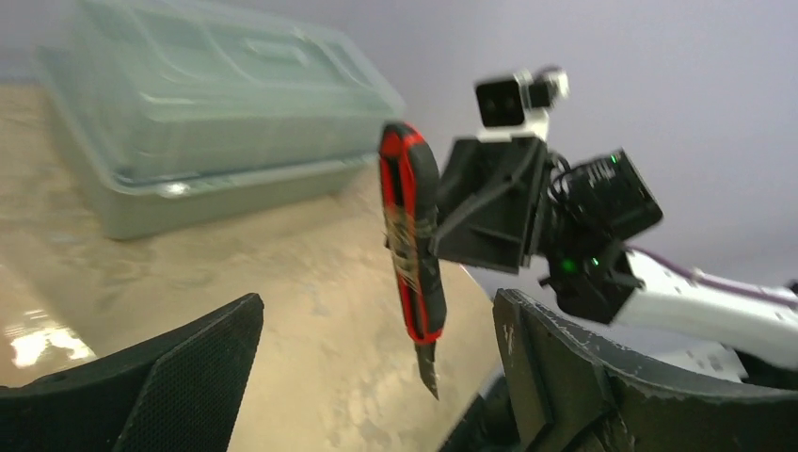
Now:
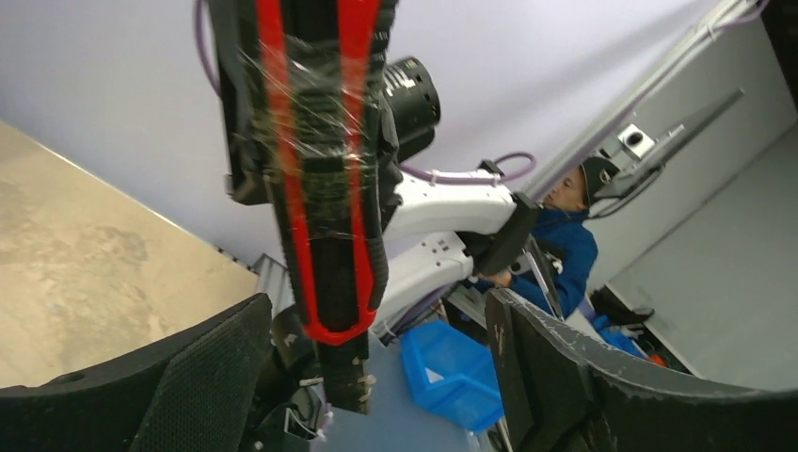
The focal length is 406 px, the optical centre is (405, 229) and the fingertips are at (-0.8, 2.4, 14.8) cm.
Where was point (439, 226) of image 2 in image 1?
[703, 332]
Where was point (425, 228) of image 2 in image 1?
[681, 327]
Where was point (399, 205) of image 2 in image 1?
[638, 289]
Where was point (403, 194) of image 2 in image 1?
[646, 280]
